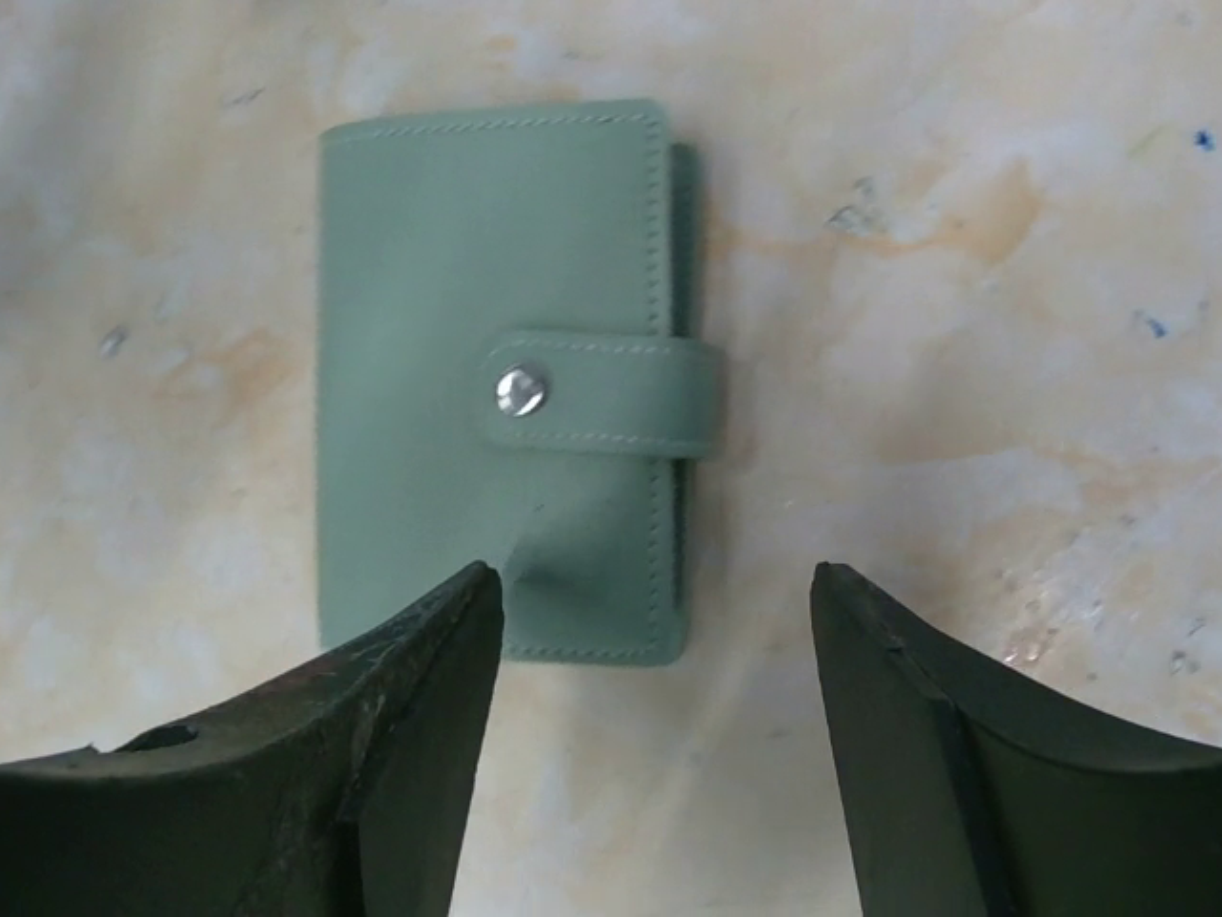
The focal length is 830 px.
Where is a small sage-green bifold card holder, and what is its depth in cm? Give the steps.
Pixel: (516, 381)
Edges: (515, 657), (521, 110)
Apparent size = sqrt((521 - 515)**2 + (657 - 110)**2) = 547 px
Actual size ~ 10.2 cm
Depth = focal length * actual size / apparent size = 830 * 10.2 / 547 = 15.5 cm
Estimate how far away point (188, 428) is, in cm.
18.9
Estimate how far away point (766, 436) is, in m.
0.163
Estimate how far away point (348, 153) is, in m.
0.160
